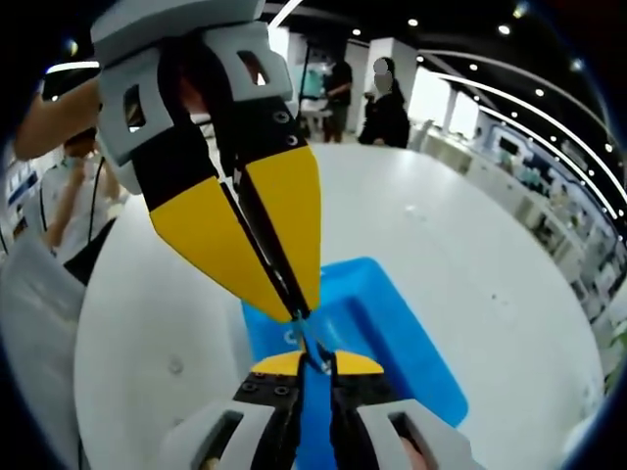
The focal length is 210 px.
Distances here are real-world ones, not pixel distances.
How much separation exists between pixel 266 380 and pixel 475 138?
18.589 feet

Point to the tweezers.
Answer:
(312, 345)

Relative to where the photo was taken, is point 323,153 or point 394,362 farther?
point 323,153

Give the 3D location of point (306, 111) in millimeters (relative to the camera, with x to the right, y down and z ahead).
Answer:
(-95, -1318, 1650)

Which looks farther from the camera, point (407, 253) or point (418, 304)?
point (407, 253)

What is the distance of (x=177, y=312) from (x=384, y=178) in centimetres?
51.6

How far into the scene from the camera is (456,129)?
3.45 m

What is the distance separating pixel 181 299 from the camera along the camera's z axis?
19.3cm

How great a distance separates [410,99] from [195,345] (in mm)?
4492

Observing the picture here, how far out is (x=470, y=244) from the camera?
335 millimetres

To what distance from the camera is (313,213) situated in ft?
0.20

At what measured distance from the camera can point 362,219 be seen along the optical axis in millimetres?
341

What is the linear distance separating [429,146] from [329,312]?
10.224 ft

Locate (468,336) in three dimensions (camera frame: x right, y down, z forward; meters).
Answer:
(0.191, 0.108, 0.191)

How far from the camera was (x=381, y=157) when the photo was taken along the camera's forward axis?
2.117 feet

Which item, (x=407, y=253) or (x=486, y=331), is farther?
(x=407, y=253)

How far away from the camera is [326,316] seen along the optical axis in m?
0.20

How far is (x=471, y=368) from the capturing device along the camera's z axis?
0.16m
